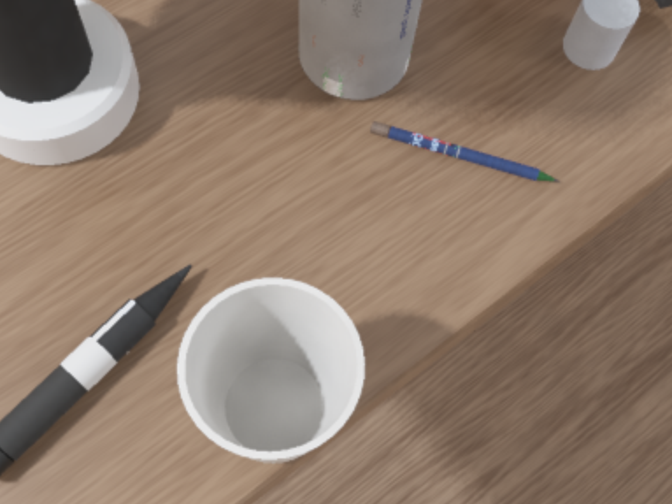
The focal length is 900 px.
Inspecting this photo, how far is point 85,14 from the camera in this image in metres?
0.50

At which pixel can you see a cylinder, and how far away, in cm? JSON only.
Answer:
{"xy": [600, 25], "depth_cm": 50.5}

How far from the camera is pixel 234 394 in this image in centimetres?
45.2

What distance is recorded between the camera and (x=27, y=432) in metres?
0.43

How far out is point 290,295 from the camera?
400mm

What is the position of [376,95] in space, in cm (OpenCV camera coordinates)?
(2.4, -9.1, 52.1)

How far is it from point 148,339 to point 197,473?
0.240 feet

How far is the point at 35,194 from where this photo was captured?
49.3 cm

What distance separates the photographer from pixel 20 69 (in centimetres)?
44.6

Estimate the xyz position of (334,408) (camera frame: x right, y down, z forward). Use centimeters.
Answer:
(-0.1, 7.2, 41.6)

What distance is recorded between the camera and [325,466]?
49.87 inches

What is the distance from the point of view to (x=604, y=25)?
1.658ft

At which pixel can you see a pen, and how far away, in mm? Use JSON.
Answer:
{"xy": [460, 151], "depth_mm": 508}
